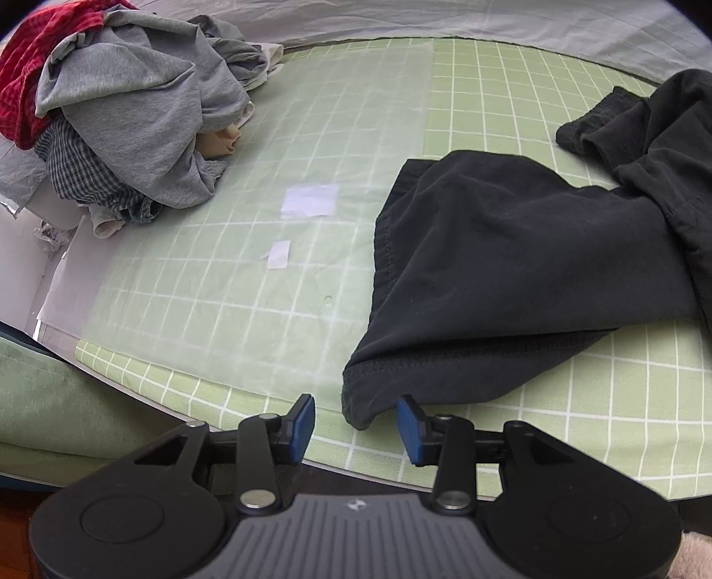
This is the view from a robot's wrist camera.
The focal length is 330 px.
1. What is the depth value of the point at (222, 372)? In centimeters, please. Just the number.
27.1
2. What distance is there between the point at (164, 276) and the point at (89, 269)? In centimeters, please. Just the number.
21.3
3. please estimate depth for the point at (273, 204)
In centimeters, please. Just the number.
32.6
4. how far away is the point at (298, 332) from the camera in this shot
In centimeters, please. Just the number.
26.6
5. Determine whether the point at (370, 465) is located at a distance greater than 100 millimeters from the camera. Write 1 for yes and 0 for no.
1
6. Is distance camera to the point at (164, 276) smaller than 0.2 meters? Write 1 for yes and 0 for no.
0
